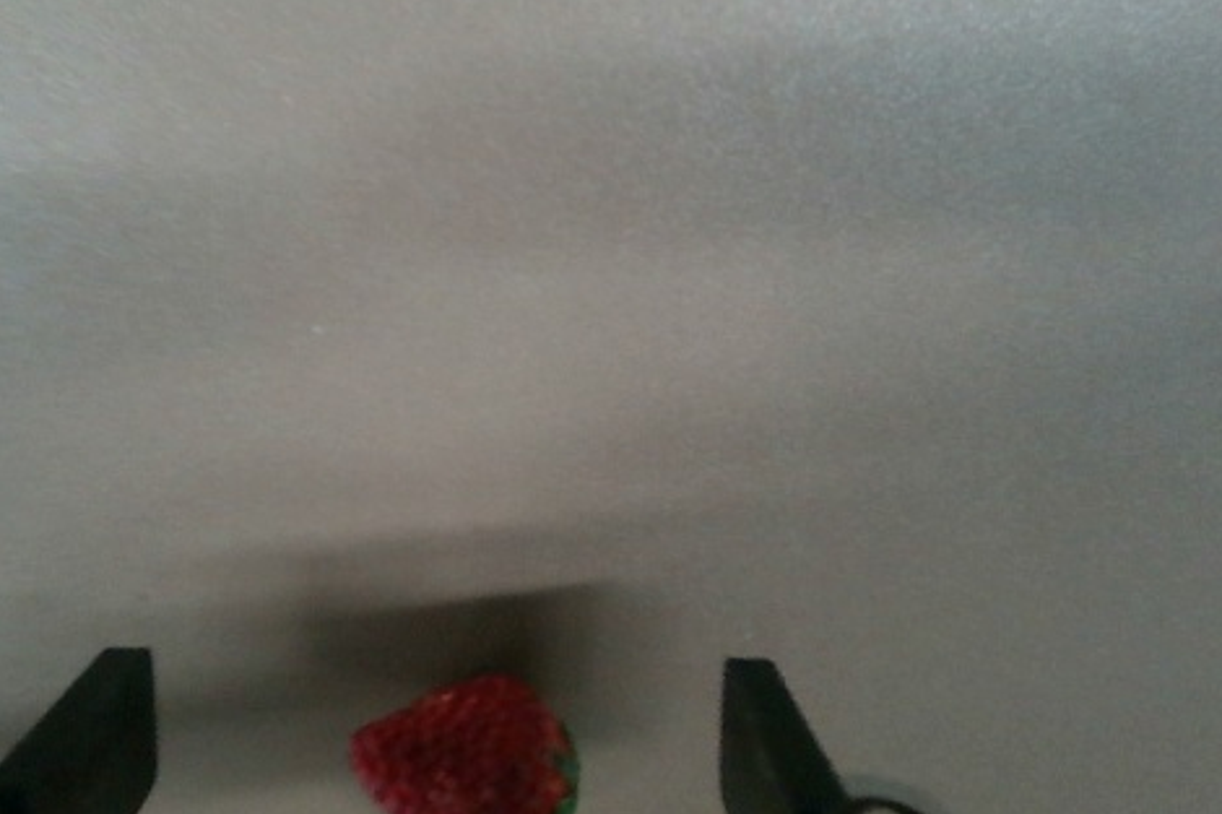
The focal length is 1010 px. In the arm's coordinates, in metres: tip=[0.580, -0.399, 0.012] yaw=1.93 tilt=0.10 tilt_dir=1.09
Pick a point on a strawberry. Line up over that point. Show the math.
Strawberry: at (469, 765)
Going straight down, the gripper lands at: (438, 713)
Gap right in the image: about 0.005 m
Gap up in the image: about -0.006 m
Image right, in the arm's axes = (cos(yaw), sin(yaw)) = (cos(1.93), sin(1.93)) = (-0.352, 0.936)
Image up, in the arm's axes = (-sin(yaw), cos(yaw)) = (-0.936, -0.352)
Move = gap right * image right + gap up * image up = 0.005 * (-0.352, 0.936) + (-0.006) * (-0.936, -0.352) = (0.004, 0.007) m
Target = tip + move = (0.580, -0.399) + (0.004, 0.007) = (0.584, -0.392) m
Length of the move = sqrt(0.004^2 + 0.007^2) = 0.008 m
Lined up before moving (within 0.02 m)? 0.008 < 0.02, so yes
